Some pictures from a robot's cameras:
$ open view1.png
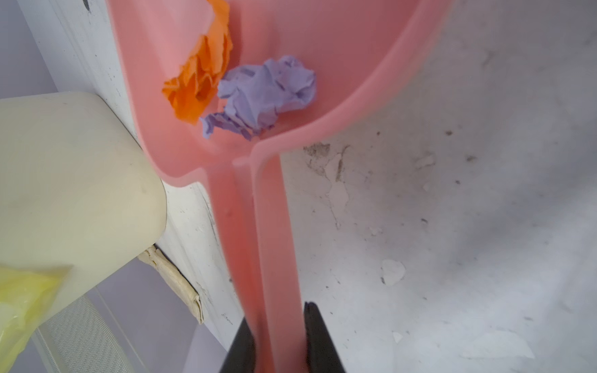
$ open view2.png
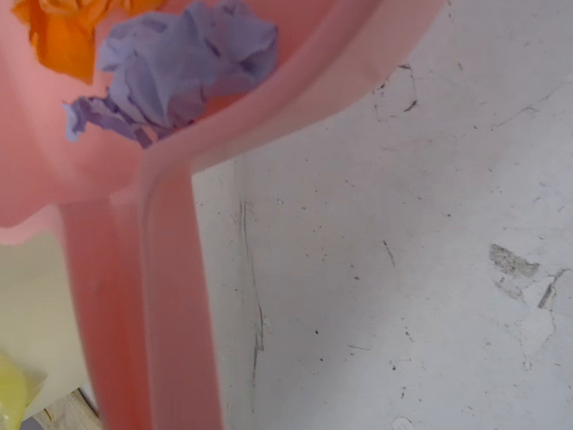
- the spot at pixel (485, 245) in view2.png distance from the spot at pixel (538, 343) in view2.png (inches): 1.7
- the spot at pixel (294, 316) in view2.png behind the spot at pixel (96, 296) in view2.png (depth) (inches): 8.4
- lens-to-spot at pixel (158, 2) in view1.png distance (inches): 4.5
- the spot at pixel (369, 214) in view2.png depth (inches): 9.7
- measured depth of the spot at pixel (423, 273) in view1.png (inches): 4.2
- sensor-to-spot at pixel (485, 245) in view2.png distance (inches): 8.6
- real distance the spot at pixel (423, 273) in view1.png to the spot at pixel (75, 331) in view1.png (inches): 20.3
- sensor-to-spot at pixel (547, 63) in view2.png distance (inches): 7.8
